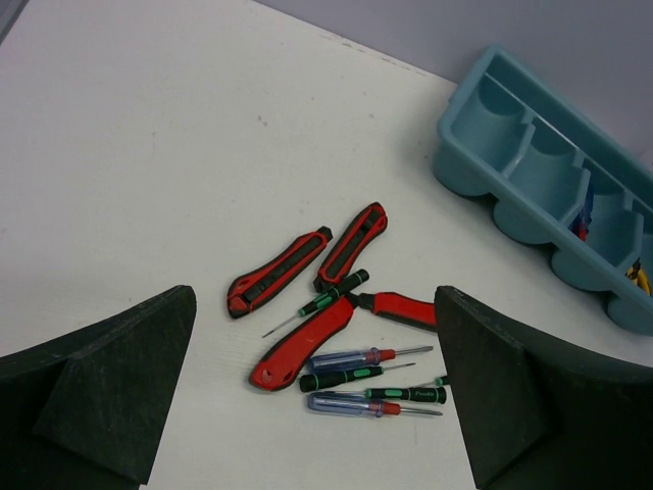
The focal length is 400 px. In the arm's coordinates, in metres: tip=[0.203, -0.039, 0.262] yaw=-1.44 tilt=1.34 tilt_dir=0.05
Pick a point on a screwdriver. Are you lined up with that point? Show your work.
Screwdriver: at (352, 281)
Going straight down, the gripper lands at: (223, 383)
Error right in the picture ≈ 0.135 m
Error up in the picture ≈ 0.120 m
Picture right, in the arm's axes = (cos(yaw), sin(yaw)) = (cos(-1.44), sin(-1.44)) = (0.130, -0.991)
Picture up, in the arm's axes = (-sin(yaw), cos(yaw)) = (0.991, 0.130)
Move = error right × picture right + error up × picture up = 0.135 × (0.130, -0.991) + 0.120 × (0.991, 0.130) = (0.136, -0.118) m
New position = tip + move = (0.203, -0.039) + (0.136, -0.118) = (0.339, -0.157) m
Length of the move = √(0.136² + (-0.118)²) = 0.180 m
Lined up (within 0.02 m)? 0.180 ≥ 0.02, so no
